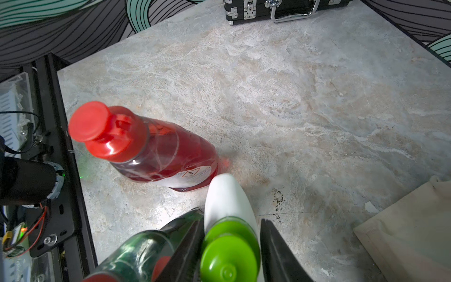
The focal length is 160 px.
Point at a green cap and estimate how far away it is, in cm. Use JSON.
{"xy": [231, 256], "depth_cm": 6.6}
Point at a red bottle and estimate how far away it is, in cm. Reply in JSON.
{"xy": [157, 153], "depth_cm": 10.8}
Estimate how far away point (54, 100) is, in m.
0.35
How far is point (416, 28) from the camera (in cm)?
35.4
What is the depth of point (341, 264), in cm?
22.1
